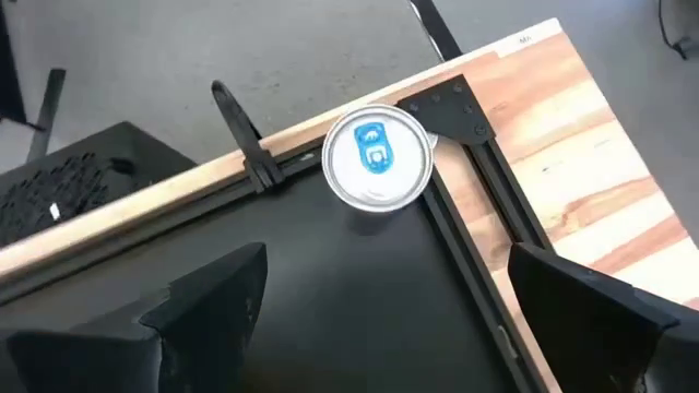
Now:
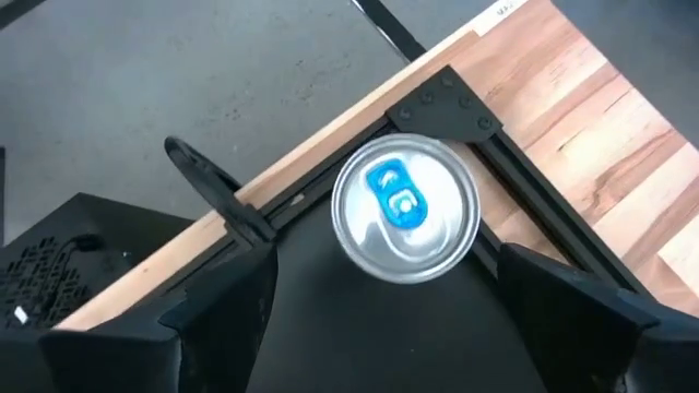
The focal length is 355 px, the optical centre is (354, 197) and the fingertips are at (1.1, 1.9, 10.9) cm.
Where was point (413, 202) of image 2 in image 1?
[384, 156]
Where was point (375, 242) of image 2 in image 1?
[349, 177]
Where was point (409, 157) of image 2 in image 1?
[390, 124]
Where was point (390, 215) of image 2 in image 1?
[365, 161]
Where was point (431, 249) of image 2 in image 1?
[390, 193]
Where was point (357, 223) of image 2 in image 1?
[340, 161]
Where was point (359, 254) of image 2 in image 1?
[336, 185]
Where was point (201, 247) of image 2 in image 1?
[221, 175]
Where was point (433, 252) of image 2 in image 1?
[391, 196]
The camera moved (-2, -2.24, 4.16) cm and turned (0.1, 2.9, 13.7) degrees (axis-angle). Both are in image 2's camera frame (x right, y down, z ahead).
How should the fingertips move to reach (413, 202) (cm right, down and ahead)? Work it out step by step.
In image 1: (384, 156)
Lens distortion: small
Corrected for the turn = (384, 156) rotated by (-0.1, -2.9, -13.7) degrees = (356, 153)
Parallax in x = 356 - 413 = -57 px
Pixels from centre = 356 - 354 = 2 px
Depth = (focal length × move right - pixels from centre × move ahead) / parallax = (355 × (-2) - 2 × 4.16) / (-57) = (-710 - 8.32) / (-57) = -718.32 / (-57) = 12.6 cm
Right of the camera = (x - centre x) × depth / focal length = (413 - 354) × 12.6 / 355 = 2.1 cm
Down from the camera = (y - centre y) × depth / focal length = (202 - 197) × 12.6 / 355 = 0.2 cm
From the fingertips = (right, down, depth) - fingertips = (2.1, 0.2, 12.6) - (1.1, 1.9, 10.9) = (1.0, -1.7, 1.7) cm
Between the fingers? no
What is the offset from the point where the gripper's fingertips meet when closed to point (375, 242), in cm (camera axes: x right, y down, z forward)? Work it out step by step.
In image 1: (349, 177)
Lens distortion: small
Corrected for the turn = (349, 177) rotated by (-0.1, -2.9, -13.7) degrees = (327, 181)
Parallax in y = 181 - 242 = -61 px
Pixels from centre = 181 - 197 = -16 px
Depth = (focal length × move down - pixels from centre × move ahead) / parallax = (355 × (-2.24) - (-16) × 4.16) / (-61) = (-795.2 - (-66.56)) / (-61) = -728.64 / (-61) = 11.9 cm
Right of the camera = (x - centre x) × depth / focal length = (375 - 354) × 11.9 / 355 = 0.7 cm
Down from the camera = (y - centre y) × depth / focal length = (242 - 197) × 11.9 / 355 = 1.5 cm
From the fingertips = (right, down, depth) - fingertips = (0.7, 1.5, 11.9) - (1.1, 1.9, 10.9) = (-0.4, -0.4, 1.0) cm
Between the fingers? maybe
